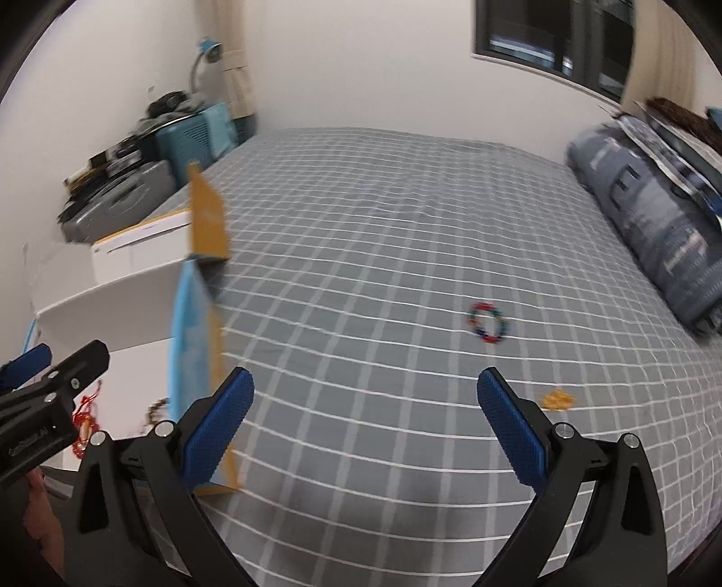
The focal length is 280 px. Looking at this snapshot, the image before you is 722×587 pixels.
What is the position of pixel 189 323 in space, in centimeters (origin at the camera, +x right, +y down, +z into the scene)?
(-17.1, 2.8, 22.6)

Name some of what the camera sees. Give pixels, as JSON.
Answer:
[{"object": "rolled dark quilt", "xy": [654, 226]}, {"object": "multicoloured bead bracelet", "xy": [487, 323]}]

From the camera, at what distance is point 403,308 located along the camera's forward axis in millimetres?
386

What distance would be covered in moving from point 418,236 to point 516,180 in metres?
0.522

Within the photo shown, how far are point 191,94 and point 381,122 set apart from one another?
837 millimetres

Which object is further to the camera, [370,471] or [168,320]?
[168,320]

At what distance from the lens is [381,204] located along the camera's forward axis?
64.2 centimetres

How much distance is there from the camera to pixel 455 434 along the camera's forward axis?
9.81 inches

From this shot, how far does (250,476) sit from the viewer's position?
0.216m

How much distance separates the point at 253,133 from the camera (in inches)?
44.17

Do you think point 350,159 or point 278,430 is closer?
point 278,430

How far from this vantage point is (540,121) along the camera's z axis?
0.800m

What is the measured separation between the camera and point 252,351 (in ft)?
1.062

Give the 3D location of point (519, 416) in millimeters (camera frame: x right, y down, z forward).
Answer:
(48, 39, 73)

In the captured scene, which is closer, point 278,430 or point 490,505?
point 490,505

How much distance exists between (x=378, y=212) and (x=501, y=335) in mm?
389

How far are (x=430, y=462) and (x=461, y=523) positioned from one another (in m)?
0.073

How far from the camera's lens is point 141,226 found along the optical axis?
41.0 centimetres
